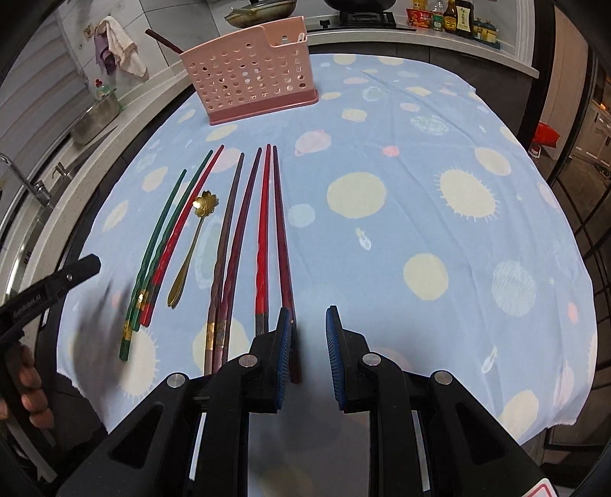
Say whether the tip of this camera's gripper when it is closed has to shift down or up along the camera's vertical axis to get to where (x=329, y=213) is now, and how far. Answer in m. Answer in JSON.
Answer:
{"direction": "up", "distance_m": 0.072}

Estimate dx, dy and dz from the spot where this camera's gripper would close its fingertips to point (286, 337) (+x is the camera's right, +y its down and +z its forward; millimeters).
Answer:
(-10, -1, -29)

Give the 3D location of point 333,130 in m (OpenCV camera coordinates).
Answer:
(0.031, -0.148, 0.250)

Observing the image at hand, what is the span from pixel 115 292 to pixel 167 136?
32.1cm

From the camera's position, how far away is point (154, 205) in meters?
0.248

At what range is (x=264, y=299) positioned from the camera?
160mm

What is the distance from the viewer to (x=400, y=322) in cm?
13.7

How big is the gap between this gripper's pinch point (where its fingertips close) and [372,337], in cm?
4.1

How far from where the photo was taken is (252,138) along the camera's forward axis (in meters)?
0.273

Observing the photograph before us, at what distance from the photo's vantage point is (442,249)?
0.155 metres

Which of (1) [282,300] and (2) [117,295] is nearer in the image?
(1) [282,300]

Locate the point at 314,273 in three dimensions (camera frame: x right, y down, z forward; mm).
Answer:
(5, 11, 165)

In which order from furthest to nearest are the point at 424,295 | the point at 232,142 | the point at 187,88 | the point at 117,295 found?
the point at 187,88
the point at 232,142
the point at 117,295
the point at 424,295

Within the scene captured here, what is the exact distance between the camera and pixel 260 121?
298 millimetres

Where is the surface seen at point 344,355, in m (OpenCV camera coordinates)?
(0.014, 0.037, 0.083)

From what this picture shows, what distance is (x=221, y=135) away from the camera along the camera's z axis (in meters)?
0.297

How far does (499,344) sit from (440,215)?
0.366 ft

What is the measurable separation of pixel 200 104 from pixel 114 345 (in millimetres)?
496

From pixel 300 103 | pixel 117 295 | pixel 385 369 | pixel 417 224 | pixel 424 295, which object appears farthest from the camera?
pixel 300 103

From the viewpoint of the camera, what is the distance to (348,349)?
0.087 metres

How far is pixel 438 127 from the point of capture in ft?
0.760

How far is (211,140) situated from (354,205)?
0.246 metres

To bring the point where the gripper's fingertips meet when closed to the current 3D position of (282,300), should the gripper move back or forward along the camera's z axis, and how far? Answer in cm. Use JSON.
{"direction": "forward", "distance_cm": 3.0}

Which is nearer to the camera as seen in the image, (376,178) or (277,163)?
(376,178)

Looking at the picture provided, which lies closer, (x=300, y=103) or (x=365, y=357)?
(x=365, y=357)

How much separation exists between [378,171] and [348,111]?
0.133 metres

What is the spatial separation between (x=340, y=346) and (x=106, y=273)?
28.5 centimetres
